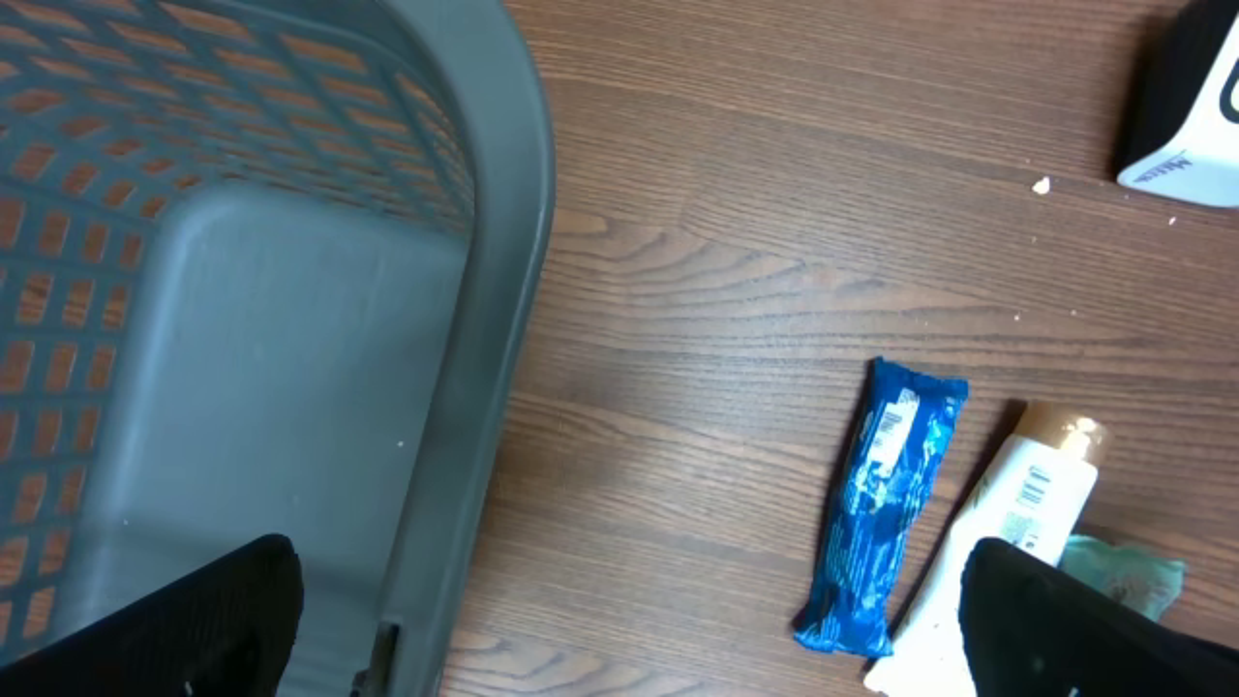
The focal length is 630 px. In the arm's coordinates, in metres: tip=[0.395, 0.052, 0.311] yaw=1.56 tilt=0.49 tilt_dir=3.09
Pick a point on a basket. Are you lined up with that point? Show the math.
Basket: at (277, 161)
Spot straight below the gripper: (610, 418)
Gap right in the picture ≈ -0.181 m
Gap up in the picture ≈ 0.142 m
Picture right, in the arm's axes = (cos(yaw), sin(yaw)) = (cos(1.56), sin(1.56)) = (0.011, 1.000)
Picture up, in the arm's axes = (-sin(yaw), cos(yaw)) = (-1.000, 0.011)
Move = gap right · picture right + gap up · picture up = -0.181 · (0.011, 1.000) + 0.142 · (-1.000, 0.011) = (-0.144, -0.179) m
Goal = tip + move = (0.395, 0.052) + (-0.144, -0.179) = (0.251, -0.127) m
Length of the move = √((-0.144)² + (-0.179)²) = 0.230 m
Lined up (within 0.02 m)? 0.230 ≥ 0.02, so no
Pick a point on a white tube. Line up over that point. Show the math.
White tube: at (1021, 510)
Spot straight below the gripper: (610, 418)
Gap right in the picture ≈ 0.246 m
Gap up in the picture ≈ -0.050 m
Picture right, in the arm's axes = (cos(yaw), sin(yaw)) = (cos(1.56), sin(1.56)) = (0.011, 1.000)
Picture up, in the arm's axes = (-sin(yaw), cos(yaw)) = (-1.000, 0.011)
Move = gap right · picture right + gap up · picture up = 0.246 · (0.011, 1.000) + (-0.050) · (-1.000, 0.011) = (0.053, 0.245) m
Goal = tip + move = (0.395, 0.052) + (0.053, 0.245) = (0.448, 0.297) m
Length of the move = √(0.053² + 0.245²) = 0.251 m
Already lined up (within 0.02 m)? 0.251 ≥ 0.02, so no
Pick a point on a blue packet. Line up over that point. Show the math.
Blue packet: at (914, 405)
Spot straight below the gripper: (610, 418)
Gap right in the picture ≈ 0.187 m
Gap up in the picture ≈ 0.011 m
Picture right, in the arm's axes = (cos(yaw), sin(yaw)) = (cos(1.56), sin(1.56)) = (0.011, 1.000)
Picture up, in the arm's axes = (-sin(yaw), cos(yaw)) = (-1.000, 0.011)
Move = gap right · picture right + gap up · picture up = 0.187 · (0.011, 1.000) + 0.011 · (-1.000, 0.011) = (-0.009, 0.187) m
Goal = tip + move = (0.395, 0.052) + (-0.009, 0.187) = (0.386, 0.239) m
Length of the move = √((-0.009)² + 0.187²) = 0.187 m
Already lined up (within 0.02 m)? 0.187 ≥ 0.02, so no
